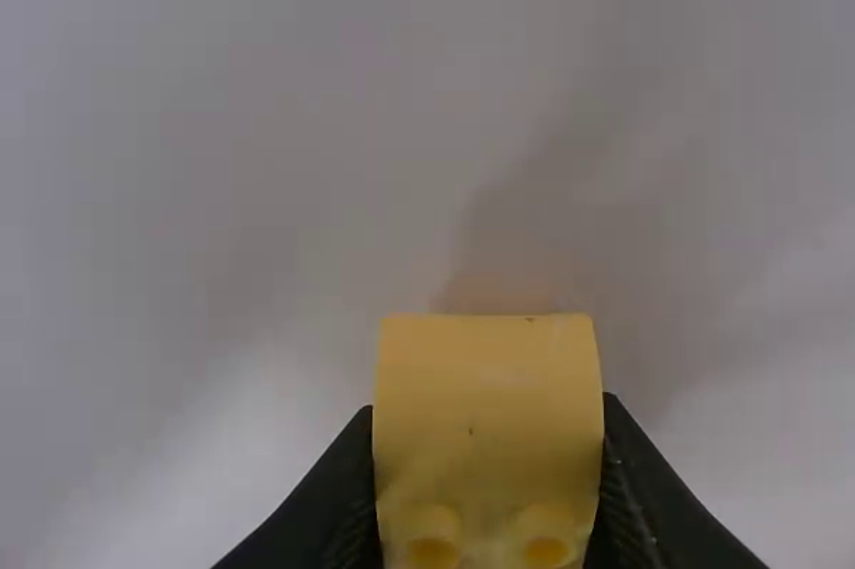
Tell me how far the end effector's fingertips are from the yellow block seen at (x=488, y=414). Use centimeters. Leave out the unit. 1.9
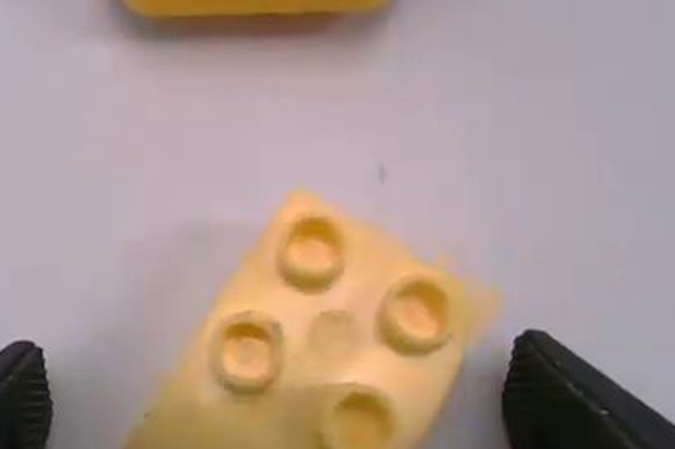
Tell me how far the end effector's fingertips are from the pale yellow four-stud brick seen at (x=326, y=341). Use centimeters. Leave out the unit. 1.3
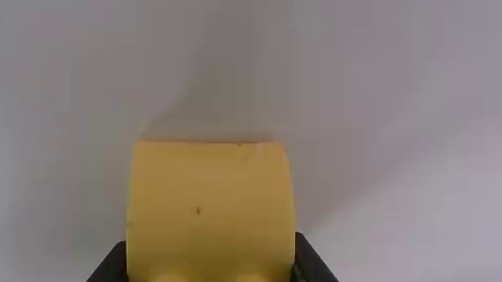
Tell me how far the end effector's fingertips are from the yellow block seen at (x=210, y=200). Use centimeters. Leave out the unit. 2.5
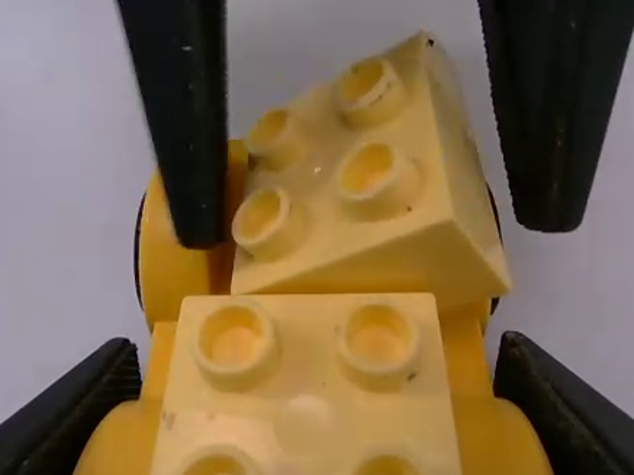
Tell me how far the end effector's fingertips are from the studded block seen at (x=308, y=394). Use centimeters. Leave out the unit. 3.3
